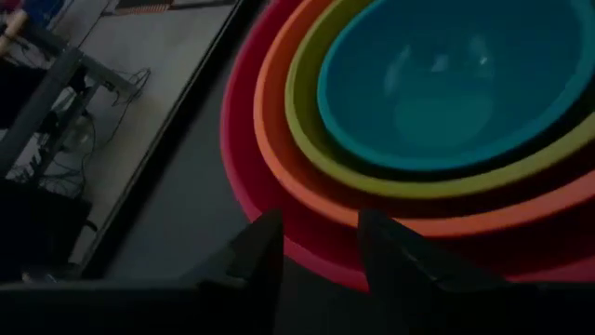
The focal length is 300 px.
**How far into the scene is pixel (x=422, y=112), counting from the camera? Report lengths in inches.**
8.4 inches

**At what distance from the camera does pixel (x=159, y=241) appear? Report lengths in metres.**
0.369 metres

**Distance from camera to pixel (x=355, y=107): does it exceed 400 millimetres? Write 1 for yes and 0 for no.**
0

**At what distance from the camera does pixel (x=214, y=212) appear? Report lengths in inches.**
13.3 inches

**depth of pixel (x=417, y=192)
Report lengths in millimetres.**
152 millimetres

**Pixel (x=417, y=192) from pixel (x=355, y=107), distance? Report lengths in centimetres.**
9.1 centimetres

